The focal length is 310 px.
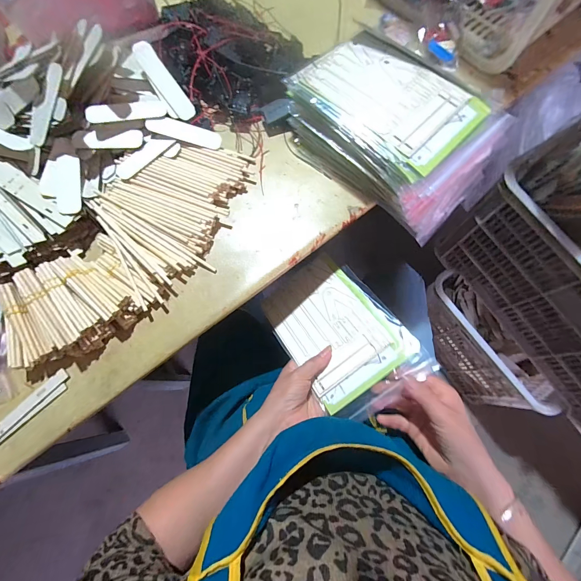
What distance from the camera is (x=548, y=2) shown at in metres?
0.398

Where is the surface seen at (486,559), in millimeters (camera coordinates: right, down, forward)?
(131, 180, 206)

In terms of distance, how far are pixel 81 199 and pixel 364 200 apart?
391 millimetres

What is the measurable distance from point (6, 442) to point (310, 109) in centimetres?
55.6

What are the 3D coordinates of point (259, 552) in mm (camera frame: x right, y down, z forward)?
(-22, 187, 220)

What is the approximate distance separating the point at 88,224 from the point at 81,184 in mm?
55

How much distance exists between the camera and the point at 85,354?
38.3cm

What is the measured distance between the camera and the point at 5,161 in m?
0.430

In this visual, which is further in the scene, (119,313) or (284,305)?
(284,305)

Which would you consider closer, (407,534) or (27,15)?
(407,534)

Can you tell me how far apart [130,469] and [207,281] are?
944mm

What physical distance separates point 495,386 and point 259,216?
826 mm

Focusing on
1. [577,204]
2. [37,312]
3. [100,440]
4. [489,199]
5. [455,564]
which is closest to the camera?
[455,564]

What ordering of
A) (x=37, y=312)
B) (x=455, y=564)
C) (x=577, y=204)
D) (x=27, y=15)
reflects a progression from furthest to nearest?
(x=577, y=204) → (x=27, y=15) → (x=37, y=312) → (x=455, y=564)

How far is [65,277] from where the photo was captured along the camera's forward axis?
0.368 m

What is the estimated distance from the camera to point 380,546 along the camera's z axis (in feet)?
0.692

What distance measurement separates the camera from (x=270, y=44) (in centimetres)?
46.5

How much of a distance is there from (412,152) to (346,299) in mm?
211

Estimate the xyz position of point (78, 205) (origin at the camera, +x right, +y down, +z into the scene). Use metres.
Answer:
(-0.286, -0.114, 0.414)

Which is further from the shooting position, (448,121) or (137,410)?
(137,410)

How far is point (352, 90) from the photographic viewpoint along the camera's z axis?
396 millimetres

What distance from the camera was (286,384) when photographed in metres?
0.418

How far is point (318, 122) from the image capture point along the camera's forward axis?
41.9 cm
